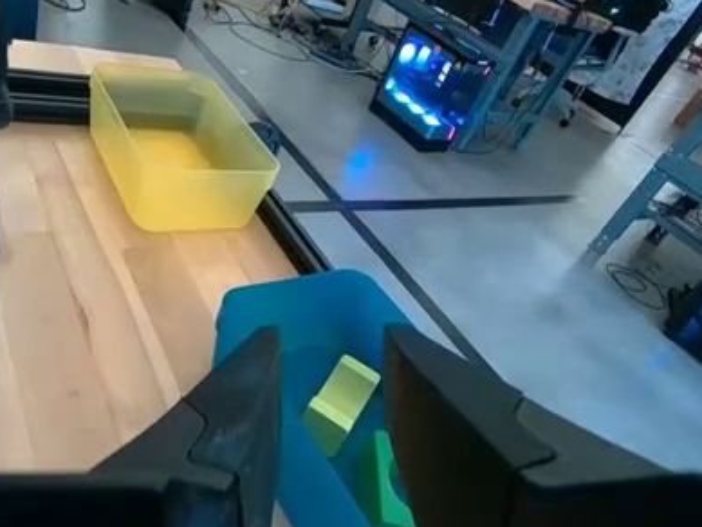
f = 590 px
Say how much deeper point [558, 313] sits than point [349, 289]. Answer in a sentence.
Along the optical axis, point [558, 313] is offset behind point [349, 289] by 203 centimetres.
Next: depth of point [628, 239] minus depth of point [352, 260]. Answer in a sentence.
The depth of point [628, 239] minus the depth of point [352, 260] comes out to 121 centimetres.
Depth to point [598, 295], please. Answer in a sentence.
The z-distance from the camera to point [598, 295] is 271 centimetres.
